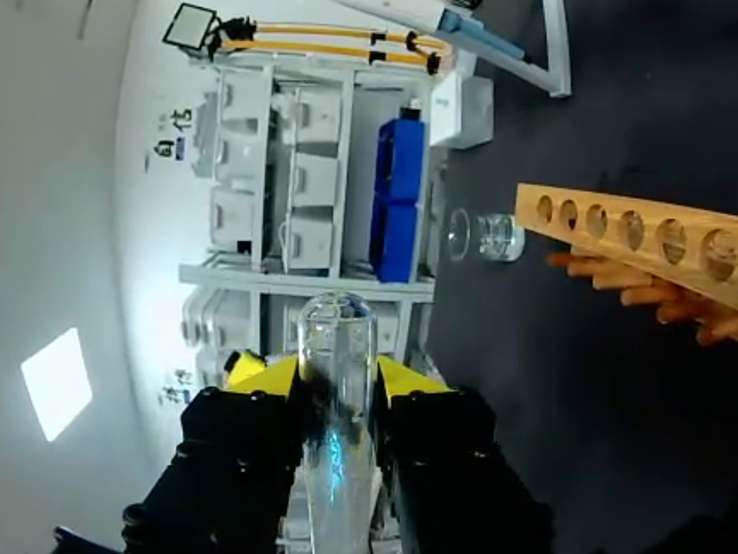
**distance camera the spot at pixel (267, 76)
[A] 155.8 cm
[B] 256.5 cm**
[A]

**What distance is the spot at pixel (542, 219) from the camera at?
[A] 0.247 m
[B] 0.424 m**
[A]

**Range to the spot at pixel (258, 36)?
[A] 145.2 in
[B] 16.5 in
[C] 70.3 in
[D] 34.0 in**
[C]

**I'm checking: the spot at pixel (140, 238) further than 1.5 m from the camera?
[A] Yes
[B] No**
[A]

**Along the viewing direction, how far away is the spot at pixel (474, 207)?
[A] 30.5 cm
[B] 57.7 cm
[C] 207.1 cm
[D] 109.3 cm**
[B]

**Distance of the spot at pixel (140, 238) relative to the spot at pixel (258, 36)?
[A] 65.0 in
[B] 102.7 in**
[A]

